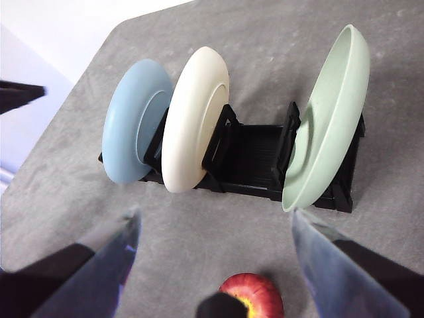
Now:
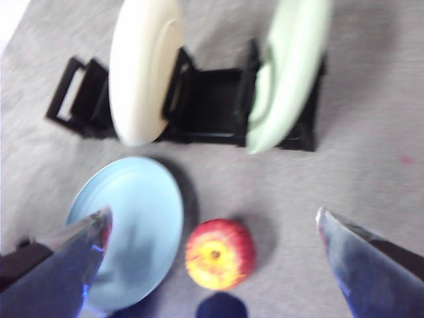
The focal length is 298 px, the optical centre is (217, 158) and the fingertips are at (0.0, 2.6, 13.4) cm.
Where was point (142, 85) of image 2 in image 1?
[189, 139]
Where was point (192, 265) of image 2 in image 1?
out of view
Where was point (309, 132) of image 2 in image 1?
[344, 192]
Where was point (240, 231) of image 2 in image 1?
[269, 288]
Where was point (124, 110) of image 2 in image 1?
[170, 158]
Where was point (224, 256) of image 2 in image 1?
[251, 313]
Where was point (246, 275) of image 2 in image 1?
out of view
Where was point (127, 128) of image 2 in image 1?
[171, 174]
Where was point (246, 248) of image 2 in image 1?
[274, 307]
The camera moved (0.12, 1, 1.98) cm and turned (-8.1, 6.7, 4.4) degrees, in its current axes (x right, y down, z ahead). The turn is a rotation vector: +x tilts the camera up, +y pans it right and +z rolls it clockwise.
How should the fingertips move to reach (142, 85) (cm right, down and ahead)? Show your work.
Match in image 1: (189, 139)
Lens distortion: small
With the camera's turn undone = (189, 139) rotated by (8.1, -6.7, -4.4) degrees = (149, 99)
Parallax in y = 99 - 85 = 14 px
Pixels from centre = 99 - 158 = -59 px
Depth = (focal length * move down - pixels from centre * move ahead) / parallax = (298 * 1 - (-59) * 1.98) / 14 = (298 - (-116.82)) / 14 = 414.82 / 14 = 29.6 cm
Right of the camera = (x - centre x) * depth / focal length = (142 - 217) * 29.6 / 298 = -7.4 cm
Down from the camera = (y - centre y) * depth / focal length = (85 - 158) * 29.6 / 298 = -7.3 cm
From the fingertips = (right, down, depth) - fingertips = (-7.4, -7.3, 29.6) - (0.0, 2.6, 13.4) = (-7.4, -9.9, 16.2) cm
Between the fingers? no
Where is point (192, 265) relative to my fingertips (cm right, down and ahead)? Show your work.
Match in image 1: out of view, so can't triangulate
Depth ≈ 31.9 cm
Right of the camera = (x - centre x) * depth / focal length = (192 - 217) * 31.9 / 298 = -2.7 cm
Down from the camera = (y - centre y) * depth / focal length = (265 - 158) * 31.9 / 298 = 11.5 cm
From the fingertips = (right, down, depth) - fingertips = (-2.7, 11.5, 31.9) - (0.0, 2.6, 13.4) = (-2.7, 8.9, 18.5) cm
Between the fingers? no
